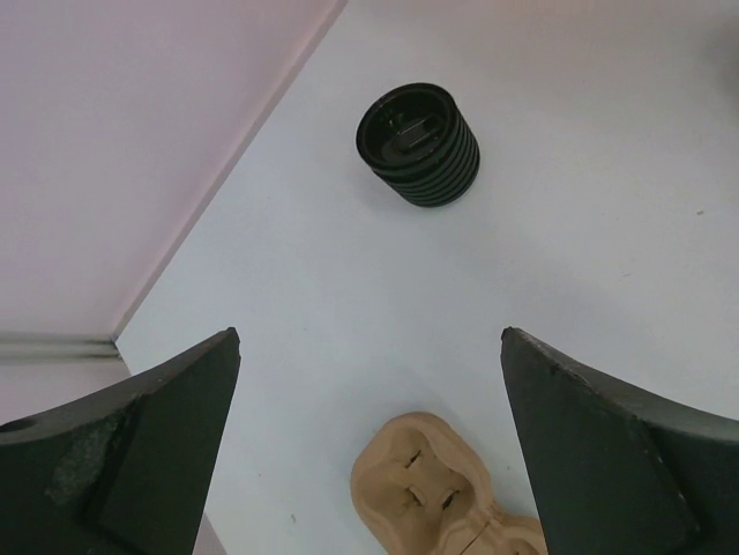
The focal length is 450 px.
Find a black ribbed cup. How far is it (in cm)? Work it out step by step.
Location: (417, 141)
Edges: (388, 94), (449, 202)
Size in pixels = sqrt((449 - 388)^2 + (202 - 94)^2) = 124 px
True size ≈ 11.1 cm
Distance from the camera = focal length * true size / size in pixels = 450 * 11.1 / 124 = 40.3 cm
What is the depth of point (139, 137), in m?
0.521
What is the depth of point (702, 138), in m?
0.352
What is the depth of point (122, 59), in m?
0.458
